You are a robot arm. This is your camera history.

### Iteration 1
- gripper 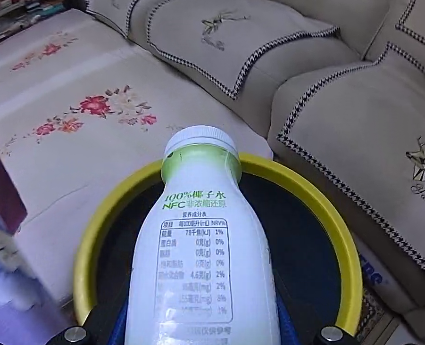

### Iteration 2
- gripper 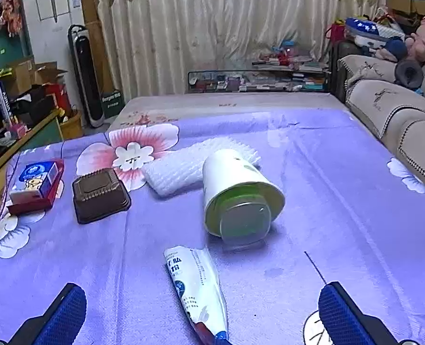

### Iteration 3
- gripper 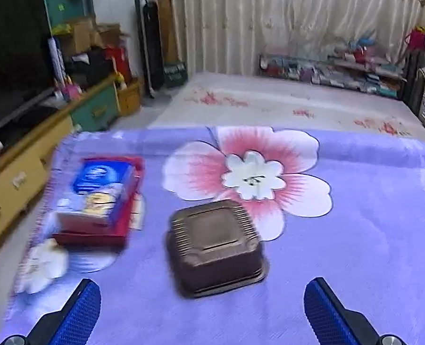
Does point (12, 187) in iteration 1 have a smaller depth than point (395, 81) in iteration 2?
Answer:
yes
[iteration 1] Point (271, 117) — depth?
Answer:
~33.1 inches
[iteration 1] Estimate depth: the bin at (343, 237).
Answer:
~8.9 inches
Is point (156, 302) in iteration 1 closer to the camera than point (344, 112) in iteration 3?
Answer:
yes
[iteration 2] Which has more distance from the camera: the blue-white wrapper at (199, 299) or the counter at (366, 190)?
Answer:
the counter
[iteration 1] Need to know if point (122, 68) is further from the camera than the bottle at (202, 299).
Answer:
yes
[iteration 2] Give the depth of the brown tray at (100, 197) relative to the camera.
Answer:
~12.1 inches
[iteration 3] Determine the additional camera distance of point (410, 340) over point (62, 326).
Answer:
~2.8 inches
